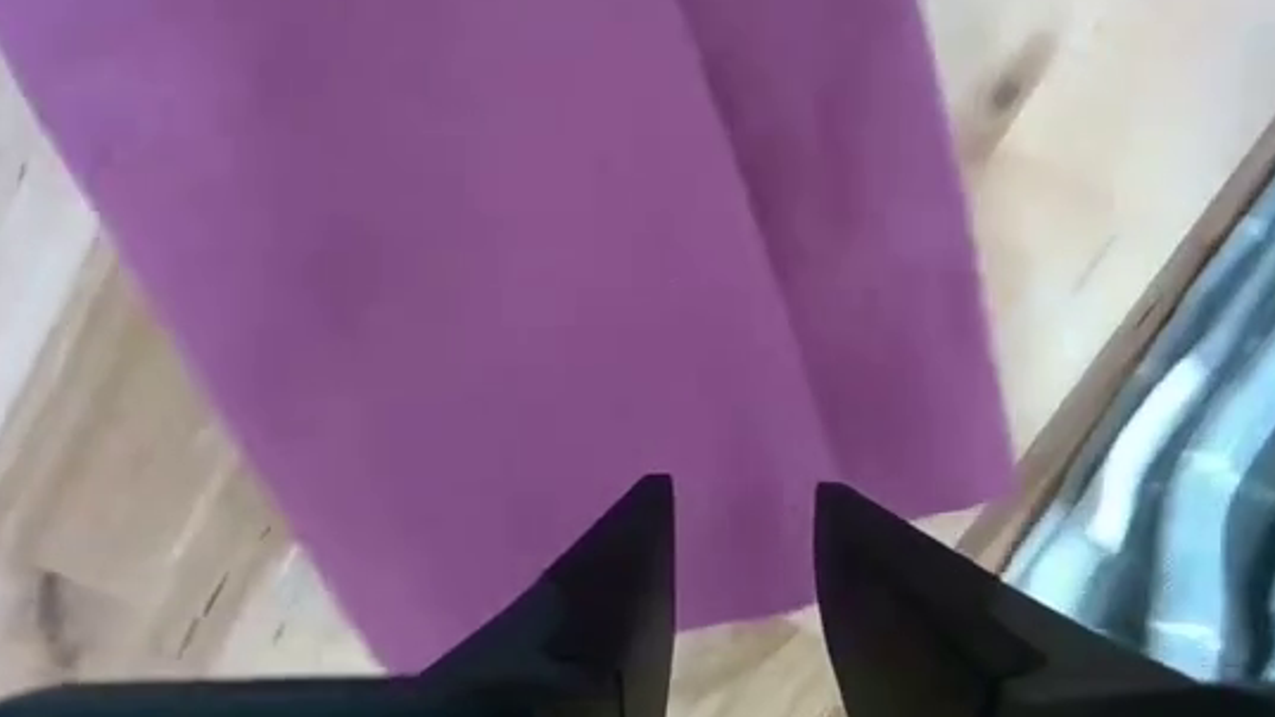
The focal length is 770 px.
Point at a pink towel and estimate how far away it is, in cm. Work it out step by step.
Location: (523, 191)
Opposite edges: (157, 312), (957, 189)
Size in pixels = √((957 - 157)² + (312 - 189)²) = 809 px
Real size ≈ 14.3 cm
Distance = focal length × real size / size in pixels = 770 × 14.3 / 809 = 13.6 cm
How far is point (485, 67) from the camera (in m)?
0.13
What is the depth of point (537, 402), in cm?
14.2
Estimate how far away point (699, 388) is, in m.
0.14
